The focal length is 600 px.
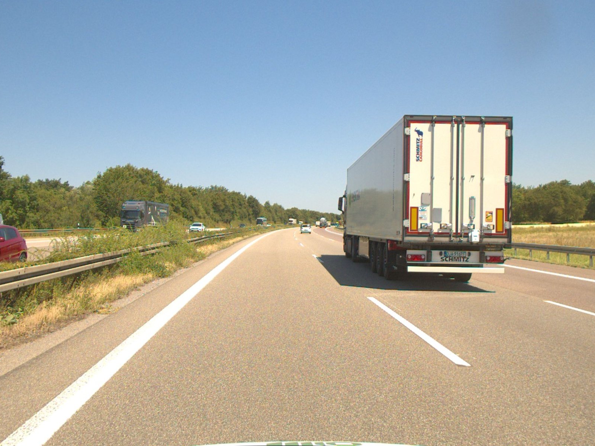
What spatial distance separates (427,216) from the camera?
43.7 feet

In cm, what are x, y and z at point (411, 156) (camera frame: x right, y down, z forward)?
(258, -144, 1364)

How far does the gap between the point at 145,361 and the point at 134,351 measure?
2.96 ft

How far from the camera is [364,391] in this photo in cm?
559

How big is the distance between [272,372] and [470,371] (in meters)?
2.10

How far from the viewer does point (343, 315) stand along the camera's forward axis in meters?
10.1

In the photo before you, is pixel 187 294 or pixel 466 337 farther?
pixel 187 294

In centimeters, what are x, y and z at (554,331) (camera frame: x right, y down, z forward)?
(385, 155, 912)

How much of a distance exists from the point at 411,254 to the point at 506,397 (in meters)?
9.71

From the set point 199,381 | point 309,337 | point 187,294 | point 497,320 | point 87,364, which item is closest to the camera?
point 199,381

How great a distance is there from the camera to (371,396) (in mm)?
5407

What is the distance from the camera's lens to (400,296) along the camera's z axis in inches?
516

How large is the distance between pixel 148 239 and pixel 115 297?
778 centimetres

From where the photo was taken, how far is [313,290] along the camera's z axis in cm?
1388

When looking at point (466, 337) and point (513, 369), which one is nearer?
point (513, 369)

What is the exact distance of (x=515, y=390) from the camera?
18.8 ft

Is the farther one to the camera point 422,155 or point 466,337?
point 422,155

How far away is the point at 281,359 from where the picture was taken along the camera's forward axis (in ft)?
22.4

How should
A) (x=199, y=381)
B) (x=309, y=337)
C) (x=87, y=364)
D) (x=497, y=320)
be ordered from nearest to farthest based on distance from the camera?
(x=199, y=381)
(x=87, y=364)
(x=309, y=337)
(x=497, y=320)

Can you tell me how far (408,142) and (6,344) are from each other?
9819mm

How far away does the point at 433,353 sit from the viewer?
7152 mm

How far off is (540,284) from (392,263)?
396 centimetres

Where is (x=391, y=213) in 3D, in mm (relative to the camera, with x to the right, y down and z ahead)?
(2538, -240, 16371)
